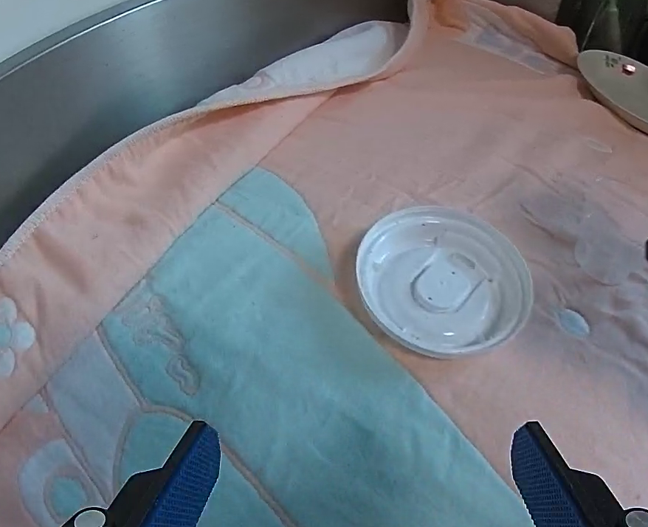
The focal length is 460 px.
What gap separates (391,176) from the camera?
307mm

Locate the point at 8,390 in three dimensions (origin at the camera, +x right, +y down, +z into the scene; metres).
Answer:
(-0.160, 0.058, 0.181)

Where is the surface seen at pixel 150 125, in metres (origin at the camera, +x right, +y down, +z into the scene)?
(-0.109, -0.087, 0.261)

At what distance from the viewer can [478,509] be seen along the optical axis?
0.553 ft

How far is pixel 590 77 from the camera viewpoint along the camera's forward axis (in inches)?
17.27

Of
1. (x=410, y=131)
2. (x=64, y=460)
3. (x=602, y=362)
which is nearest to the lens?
(x=64, y=460)

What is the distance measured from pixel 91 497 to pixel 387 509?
0.432 ft

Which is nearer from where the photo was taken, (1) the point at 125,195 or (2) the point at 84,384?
(2) the point at 84,384

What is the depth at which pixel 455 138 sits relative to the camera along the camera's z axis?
34.3 centimetres

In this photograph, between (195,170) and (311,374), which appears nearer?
(311,374)

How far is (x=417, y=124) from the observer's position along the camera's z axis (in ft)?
1.155

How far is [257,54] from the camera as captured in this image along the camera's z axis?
341mm

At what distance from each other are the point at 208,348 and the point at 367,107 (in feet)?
0.791

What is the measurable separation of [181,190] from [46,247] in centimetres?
9.0

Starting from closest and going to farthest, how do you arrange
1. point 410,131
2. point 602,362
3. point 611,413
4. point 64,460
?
point 64,460, point 611,413, point 602,362, point 410,131

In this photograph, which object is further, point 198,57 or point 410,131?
point 410,131

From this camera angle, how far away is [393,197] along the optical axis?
0.965 ft

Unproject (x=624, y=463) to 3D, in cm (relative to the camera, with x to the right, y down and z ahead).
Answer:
(15.2, 10.0, 17.9)

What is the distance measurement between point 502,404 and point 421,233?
0.349 ft

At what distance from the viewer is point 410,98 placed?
37.8 centimetres

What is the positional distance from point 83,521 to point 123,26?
0.264 m

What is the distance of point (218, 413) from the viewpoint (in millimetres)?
196

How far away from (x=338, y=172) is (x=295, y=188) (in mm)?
34
